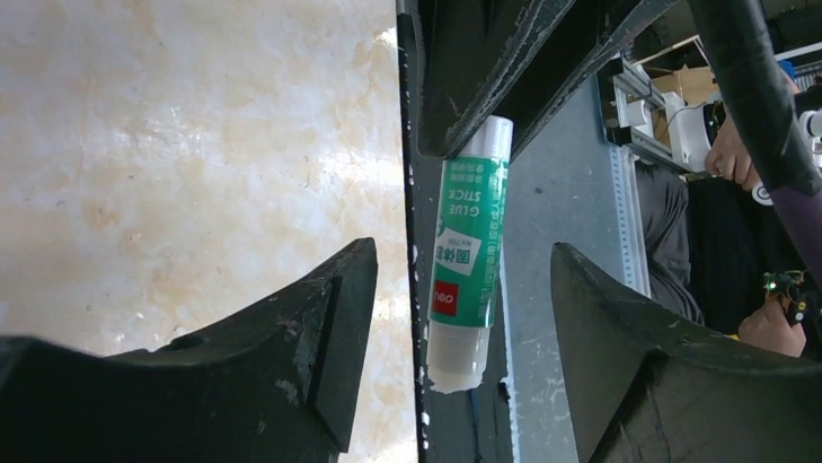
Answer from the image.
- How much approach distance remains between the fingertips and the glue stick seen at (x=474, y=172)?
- 11 millimetres
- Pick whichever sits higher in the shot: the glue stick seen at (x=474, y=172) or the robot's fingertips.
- the glue stick seen at (x=474, y=172)
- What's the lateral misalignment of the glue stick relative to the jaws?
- 4 millimetres to the right
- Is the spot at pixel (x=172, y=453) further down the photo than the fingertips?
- yes
